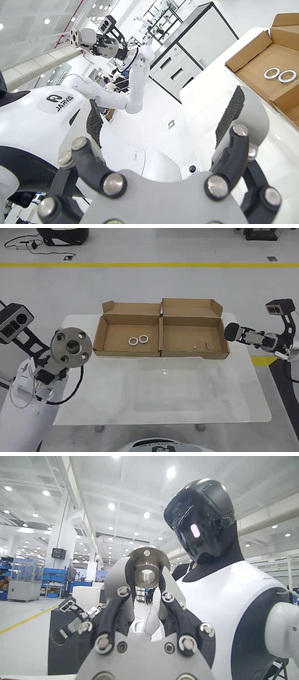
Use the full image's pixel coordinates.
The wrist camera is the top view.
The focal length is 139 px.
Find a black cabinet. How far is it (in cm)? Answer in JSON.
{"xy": [197, 27], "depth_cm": 100.0}
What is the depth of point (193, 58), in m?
1.09
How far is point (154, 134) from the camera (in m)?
2.33
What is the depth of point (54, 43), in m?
5.49
